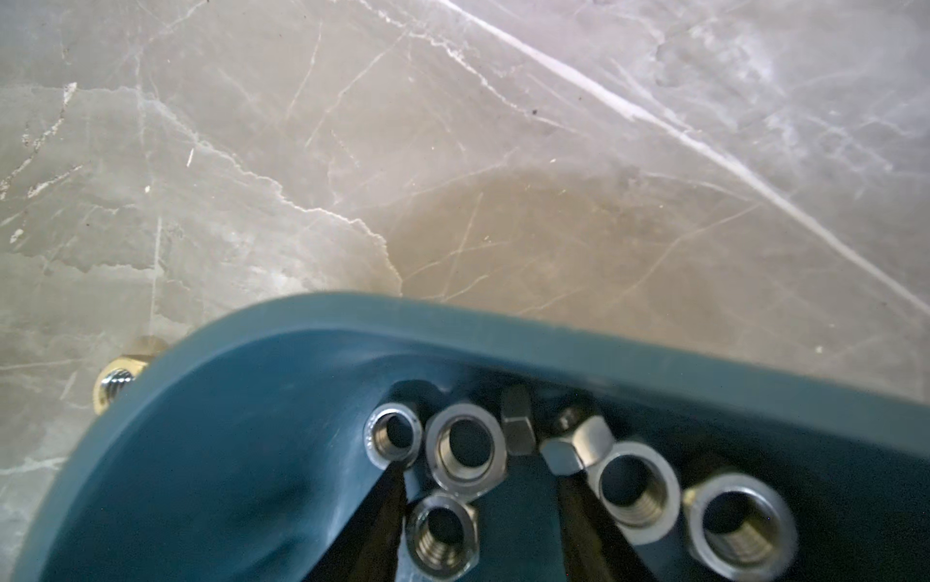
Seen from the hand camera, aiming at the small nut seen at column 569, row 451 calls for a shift up.
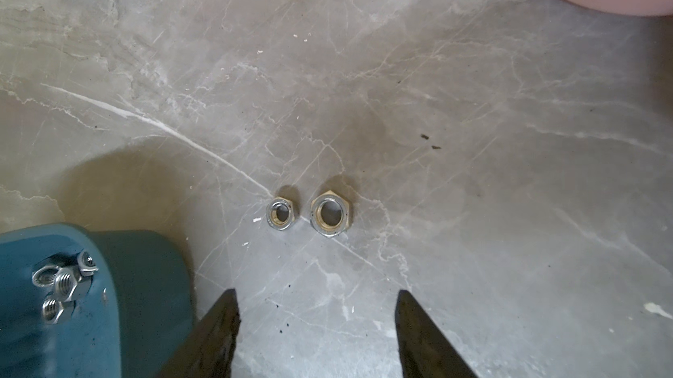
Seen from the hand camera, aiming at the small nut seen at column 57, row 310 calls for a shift down.
